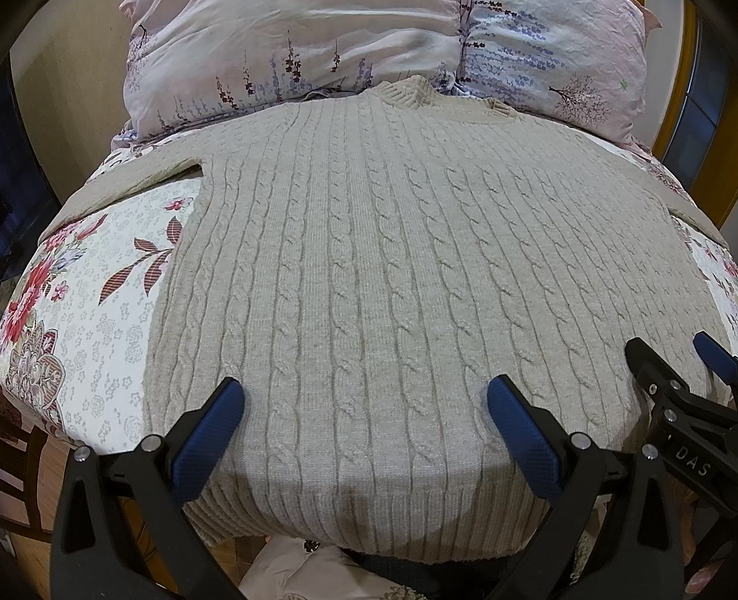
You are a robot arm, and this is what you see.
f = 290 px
The camera sees the point at (353, 455) at a depth of 3.7 inches.
The range from the camera to the point at (570, 327) is 4.8 inches.
In this photo, of the point at (522, 201) and the point at (332, 522), the one closer to the camera is the point at (332, 522).
From the viewpoint of this photo, the point at (489, 366) is 4.5 inches away.
